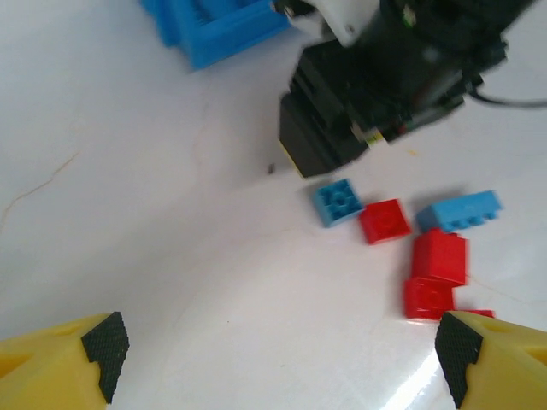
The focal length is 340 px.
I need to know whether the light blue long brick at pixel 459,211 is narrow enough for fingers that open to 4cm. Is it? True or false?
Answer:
true
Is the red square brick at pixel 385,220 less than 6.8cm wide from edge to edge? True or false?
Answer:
true
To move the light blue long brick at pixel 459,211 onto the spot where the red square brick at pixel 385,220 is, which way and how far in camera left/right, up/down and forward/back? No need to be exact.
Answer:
6cm to the left; 1cm down; 0cm back
